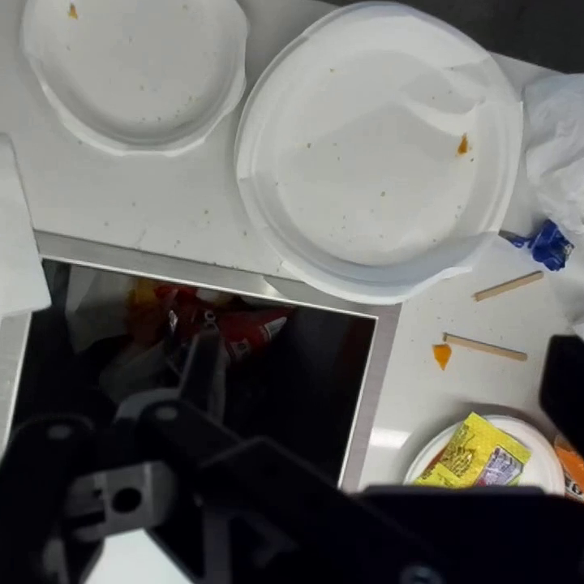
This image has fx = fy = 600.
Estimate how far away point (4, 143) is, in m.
0.397
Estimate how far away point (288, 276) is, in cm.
44.9
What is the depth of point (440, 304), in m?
0.480
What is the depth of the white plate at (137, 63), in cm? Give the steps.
Physical size: about 13.6 cm
Edge pixels: (37, 77), (245, 77)
Size in the image = 245 - 37 = 208 px
Depth = focal length * physical size / size in the image = 600 * 13.6 / 208 = 39.2 cm
